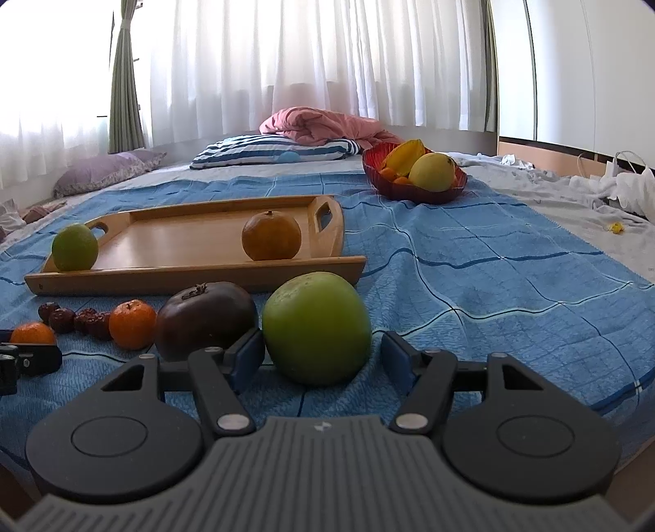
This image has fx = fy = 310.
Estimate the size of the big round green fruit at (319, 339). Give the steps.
Actual size ≈ 5.1 cm
Endpoints: (300, 276), (334, 384)
Size in pixels = √((334 − 300)² + (384 − 276)²) = 113 px
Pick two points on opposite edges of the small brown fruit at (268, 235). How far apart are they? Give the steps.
Actual size ≈ 5.5 cm
Endpoints: (241, 236), (300, 234)
Size in pixels = √((300 − 241)² + (236 − 234)²) = 59 px
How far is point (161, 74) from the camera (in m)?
1.46
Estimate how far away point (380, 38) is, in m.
1.43
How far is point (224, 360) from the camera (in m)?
0.10
